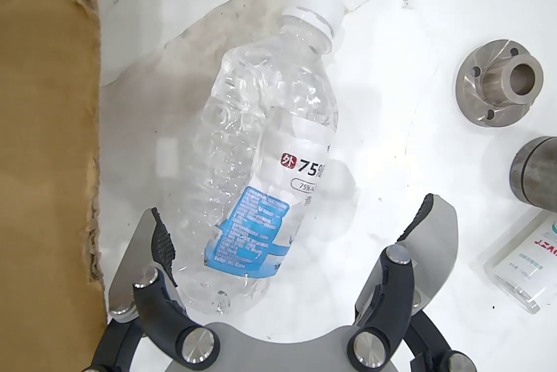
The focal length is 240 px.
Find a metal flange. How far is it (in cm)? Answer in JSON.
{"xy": [501, 86], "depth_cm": 13.3}
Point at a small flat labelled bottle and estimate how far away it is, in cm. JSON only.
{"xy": [545, 254], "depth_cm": 15.2}
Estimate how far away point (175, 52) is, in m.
0.154
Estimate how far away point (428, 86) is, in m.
0.157
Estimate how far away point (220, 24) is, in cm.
15.0
